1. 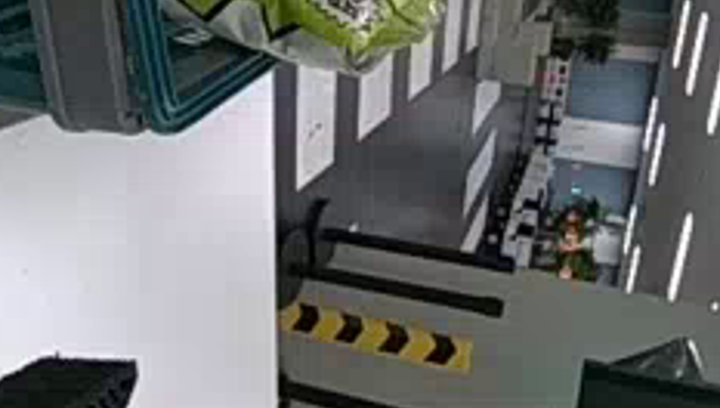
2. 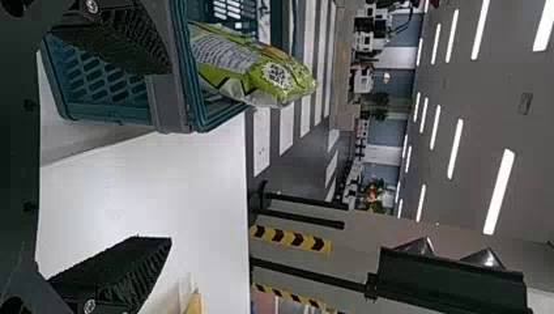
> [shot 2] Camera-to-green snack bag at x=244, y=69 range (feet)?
Around 0.9 feet.
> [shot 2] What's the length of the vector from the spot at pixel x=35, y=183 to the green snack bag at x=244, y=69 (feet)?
Just about 0.7 feet.
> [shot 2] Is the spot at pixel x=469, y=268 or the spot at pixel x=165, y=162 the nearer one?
The spot at pixel x=165, y=162 is closest.
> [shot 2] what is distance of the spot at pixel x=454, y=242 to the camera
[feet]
I'd estimate 8.6 feet.
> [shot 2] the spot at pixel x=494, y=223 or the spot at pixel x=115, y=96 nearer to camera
Should be the spot at pixel x=115, y=96.
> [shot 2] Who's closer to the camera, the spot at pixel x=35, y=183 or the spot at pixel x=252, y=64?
The closer one is the spot at pixel x=35, y=183.
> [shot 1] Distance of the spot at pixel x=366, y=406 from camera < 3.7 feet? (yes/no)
no
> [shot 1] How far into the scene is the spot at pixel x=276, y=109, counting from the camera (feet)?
That's 8.1 feet.
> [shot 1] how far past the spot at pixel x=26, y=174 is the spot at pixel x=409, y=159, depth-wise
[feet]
Just about 13.6 feet.
